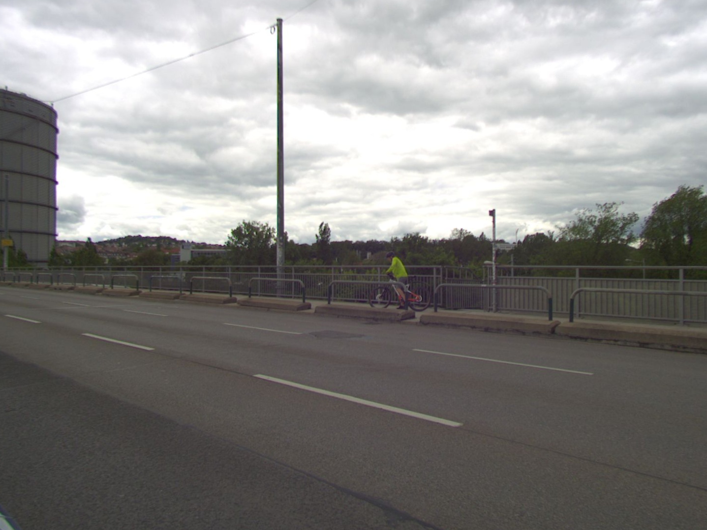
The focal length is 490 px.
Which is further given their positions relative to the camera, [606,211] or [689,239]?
[689,239]

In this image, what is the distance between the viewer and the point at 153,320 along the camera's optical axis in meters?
13.4

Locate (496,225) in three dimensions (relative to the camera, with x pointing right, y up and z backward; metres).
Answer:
(4.11, 1.09, -13.94)

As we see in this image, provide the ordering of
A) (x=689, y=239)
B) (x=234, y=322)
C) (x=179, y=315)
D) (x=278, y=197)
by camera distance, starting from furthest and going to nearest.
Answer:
(x=689, y=239), (x=278, y=197), (x=179, y=315), (x=234, y=322)

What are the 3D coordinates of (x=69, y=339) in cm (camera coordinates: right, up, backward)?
(-540, -137, -953)

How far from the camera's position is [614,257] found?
167ft

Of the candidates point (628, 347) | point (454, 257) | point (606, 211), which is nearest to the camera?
point (628, 347)

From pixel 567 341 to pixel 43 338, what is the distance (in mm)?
10209

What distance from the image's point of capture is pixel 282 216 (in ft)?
69.9

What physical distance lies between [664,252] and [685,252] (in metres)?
2.06

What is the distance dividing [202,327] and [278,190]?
10706mm

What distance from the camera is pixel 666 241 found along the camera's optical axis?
5287 centimetres

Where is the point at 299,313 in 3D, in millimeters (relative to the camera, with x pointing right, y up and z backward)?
(-1648, -1436, -15183)

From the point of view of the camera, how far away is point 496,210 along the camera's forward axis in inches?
550

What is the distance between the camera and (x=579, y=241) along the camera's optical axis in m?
49.7

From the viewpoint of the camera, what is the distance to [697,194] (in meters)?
53.5

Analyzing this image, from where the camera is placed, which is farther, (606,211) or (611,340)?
(606,211)

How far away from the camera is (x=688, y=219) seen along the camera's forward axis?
52188mm

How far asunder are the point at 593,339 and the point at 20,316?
1459cm

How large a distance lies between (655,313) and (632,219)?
45355 mm

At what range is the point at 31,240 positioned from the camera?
173 feet

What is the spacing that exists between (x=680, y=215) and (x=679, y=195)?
3.12 metres

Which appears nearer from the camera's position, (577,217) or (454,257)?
(454,257)
